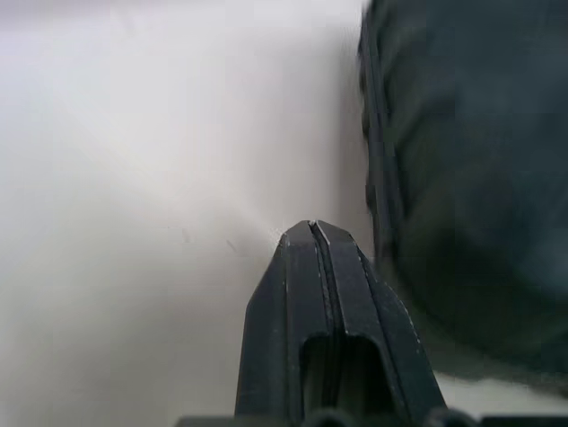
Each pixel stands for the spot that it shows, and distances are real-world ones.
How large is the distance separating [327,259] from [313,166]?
98mm

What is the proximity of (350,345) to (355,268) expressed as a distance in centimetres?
1.6

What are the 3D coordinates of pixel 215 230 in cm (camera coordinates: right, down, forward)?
(-2.6, 0.6, 13.4)

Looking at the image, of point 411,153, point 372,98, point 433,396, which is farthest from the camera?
point 372,98

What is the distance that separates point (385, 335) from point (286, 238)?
0.096 ft

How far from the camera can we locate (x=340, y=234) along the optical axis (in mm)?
81

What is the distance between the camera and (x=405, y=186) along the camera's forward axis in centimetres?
11.3

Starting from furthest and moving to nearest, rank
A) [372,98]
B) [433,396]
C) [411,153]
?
[372,98]
[411,153]
[433,396]

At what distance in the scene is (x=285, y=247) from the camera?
76 millimetres

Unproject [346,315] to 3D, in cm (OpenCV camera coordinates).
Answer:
(1.1, 1.8, 6.1)

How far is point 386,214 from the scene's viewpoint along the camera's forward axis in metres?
0.11

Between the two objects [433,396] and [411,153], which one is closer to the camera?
[433,396]

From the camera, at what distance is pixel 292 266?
7.0cm

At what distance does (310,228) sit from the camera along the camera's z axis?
0.290ft

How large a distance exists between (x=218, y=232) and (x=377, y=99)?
85mm

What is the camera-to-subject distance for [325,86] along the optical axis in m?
0.21

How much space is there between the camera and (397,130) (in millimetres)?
127

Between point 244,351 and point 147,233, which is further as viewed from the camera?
point 147,233

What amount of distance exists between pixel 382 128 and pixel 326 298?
0.292 ft

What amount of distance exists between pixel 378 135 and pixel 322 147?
0.148 ft

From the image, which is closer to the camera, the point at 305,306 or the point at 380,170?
the point at 305,306

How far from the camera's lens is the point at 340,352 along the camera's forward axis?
0.200ft

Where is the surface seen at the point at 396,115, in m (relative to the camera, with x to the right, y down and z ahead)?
(0.042, -0.037, 0.132)
